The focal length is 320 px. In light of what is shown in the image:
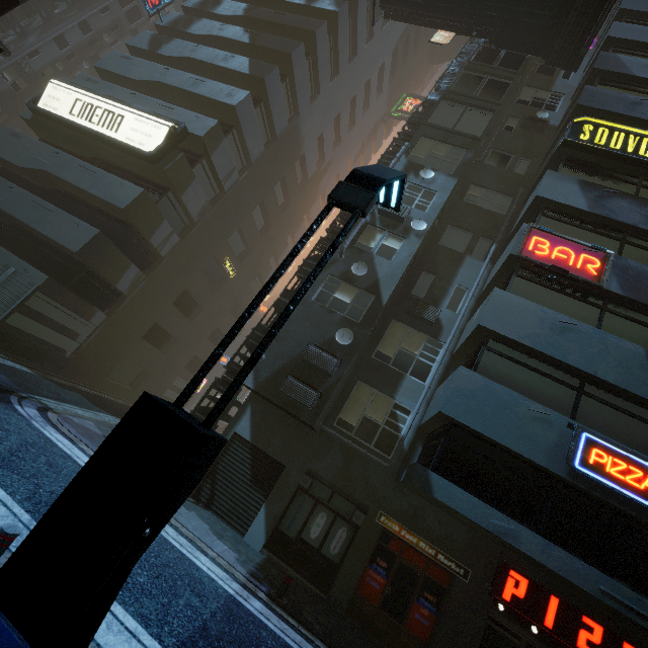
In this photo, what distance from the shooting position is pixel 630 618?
6.79 metres

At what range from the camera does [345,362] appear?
11.1 metres

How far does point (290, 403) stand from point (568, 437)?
7.77 m

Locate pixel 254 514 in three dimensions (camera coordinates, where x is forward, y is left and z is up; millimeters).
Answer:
(10766, 2305, -6342)

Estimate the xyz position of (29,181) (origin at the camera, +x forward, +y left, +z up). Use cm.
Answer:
(1927, 1749, 846)

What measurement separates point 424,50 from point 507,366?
154 feet

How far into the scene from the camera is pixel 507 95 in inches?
670

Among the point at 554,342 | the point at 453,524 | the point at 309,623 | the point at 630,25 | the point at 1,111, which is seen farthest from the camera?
the point at 1,111

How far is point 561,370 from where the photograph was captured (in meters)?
9.36

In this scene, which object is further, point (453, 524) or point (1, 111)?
point (1, 111)

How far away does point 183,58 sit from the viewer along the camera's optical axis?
2177 centimetres

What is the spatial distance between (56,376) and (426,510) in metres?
17.4

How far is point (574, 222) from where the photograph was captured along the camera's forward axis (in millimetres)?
11656

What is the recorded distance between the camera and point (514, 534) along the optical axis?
24.7 ft

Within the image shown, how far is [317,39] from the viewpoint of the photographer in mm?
22469

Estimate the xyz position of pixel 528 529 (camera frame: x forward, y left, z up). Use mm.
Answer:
(7543, -4750, -4773)

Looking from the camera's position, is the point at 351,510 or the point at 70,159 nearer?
the point at 351,510

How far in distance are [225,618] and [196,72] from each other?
28934 millimetres

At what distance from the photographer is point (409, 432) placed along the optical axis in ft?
37.6

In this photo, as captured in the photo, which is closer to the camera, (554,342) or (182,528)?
(182,528)

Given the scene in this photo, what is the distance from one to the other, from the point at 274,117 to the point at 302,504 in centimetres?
2333

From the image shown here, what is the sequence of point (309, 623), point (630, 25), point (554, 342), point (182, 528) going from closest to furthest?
1. point (309, 623)
2. point (182, 528)
3. point (554, 342)
4. point (630, 25)

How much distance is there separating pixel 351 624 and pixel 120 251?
722 inches
